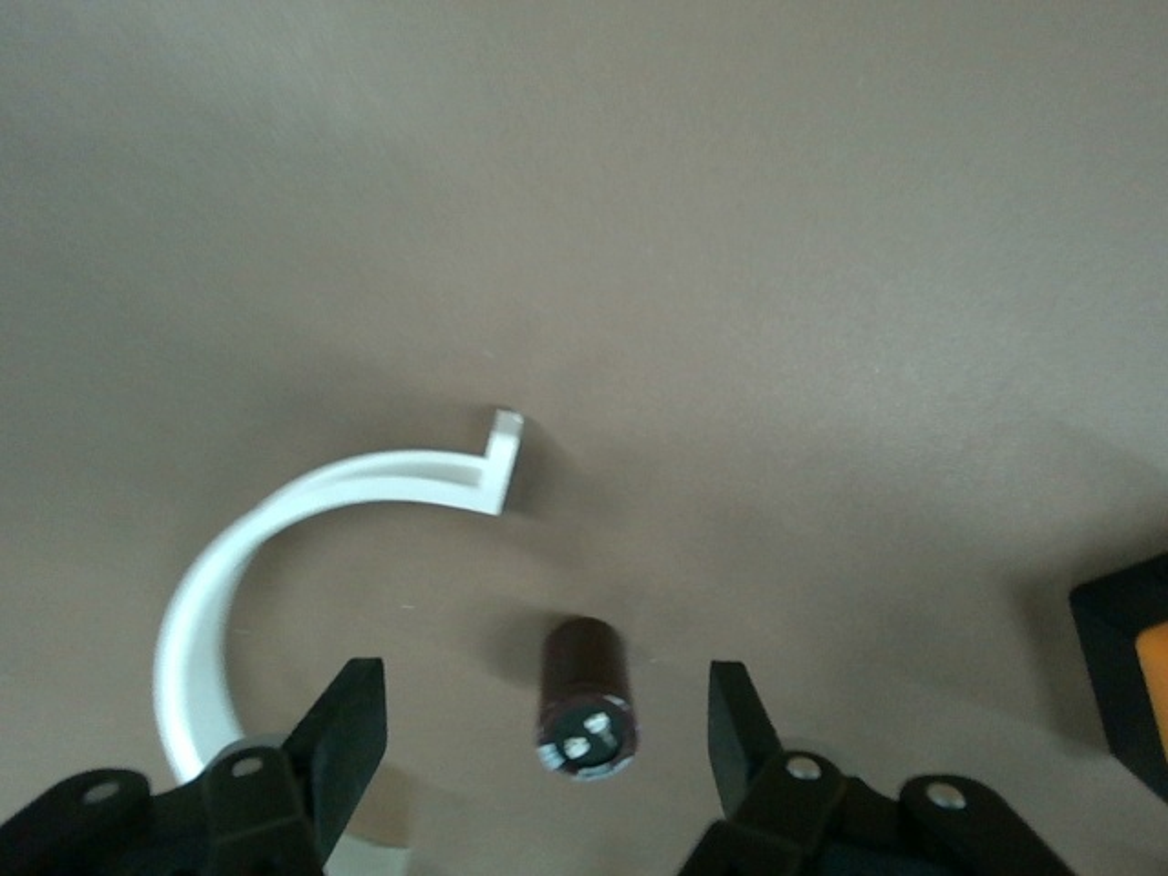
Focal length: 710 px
The depth of the white curved strip is eight inches.
The capacitor is roughly one inch across.
Relative to the camera, the capacitor sits at a depth of eight inches.
The object referred to as the capacitor is roughly two inches long.
